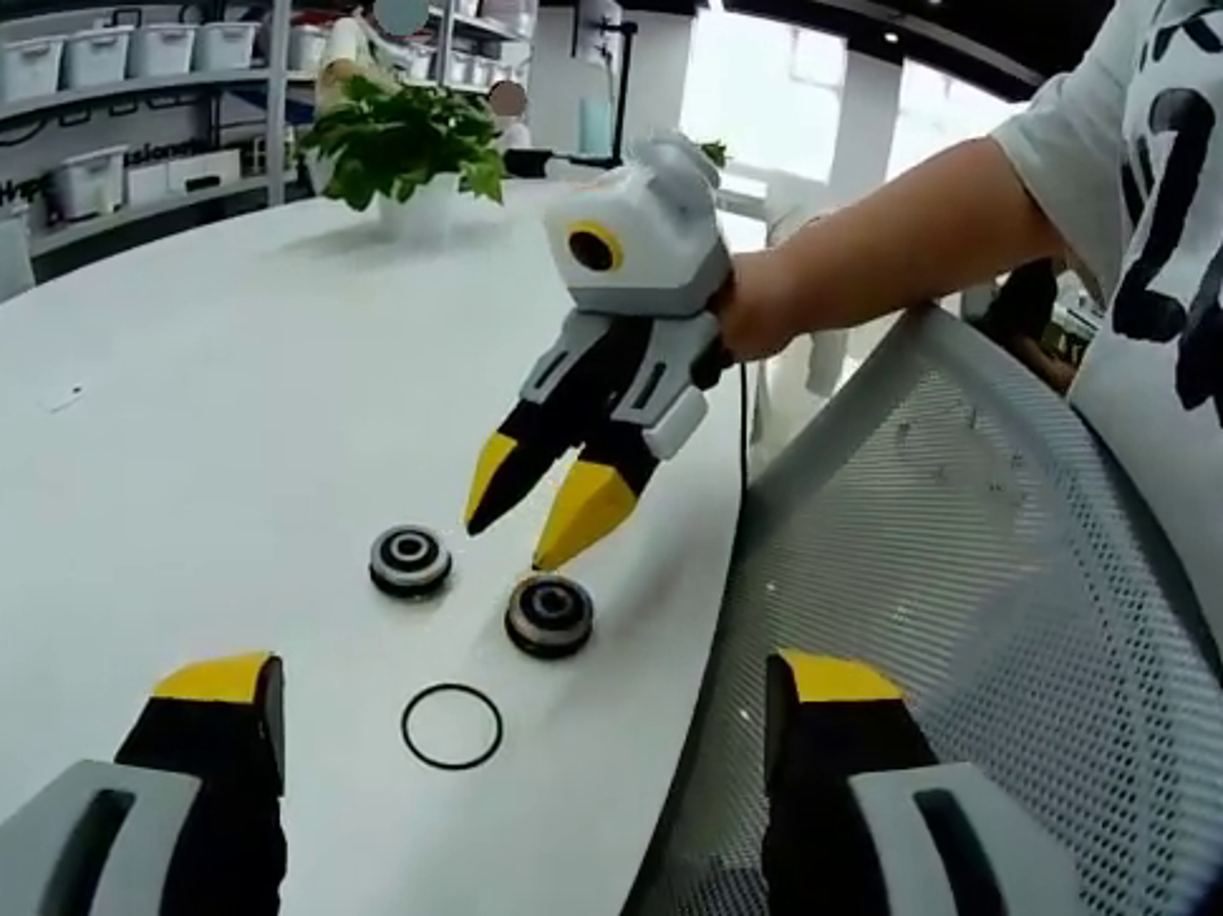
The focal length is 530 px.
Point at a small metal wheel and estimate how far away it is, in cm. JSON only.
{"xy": [548, 609], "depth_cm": 24.8}
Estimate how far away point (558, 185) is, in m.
1.799
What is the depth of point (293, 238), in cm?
90.8
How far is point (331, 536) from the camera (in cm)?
29.4
